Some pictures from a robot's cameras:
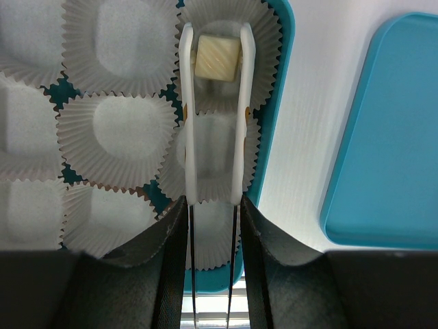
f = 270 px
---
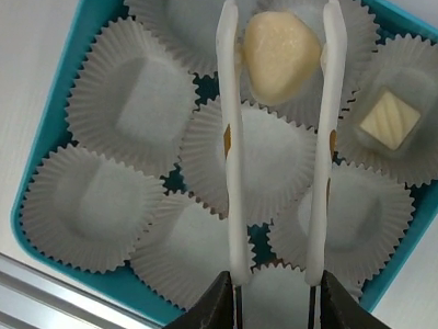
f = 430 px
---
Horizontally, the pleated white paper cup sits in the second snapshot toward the right.
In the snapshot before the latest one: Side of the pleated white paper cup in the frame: left.
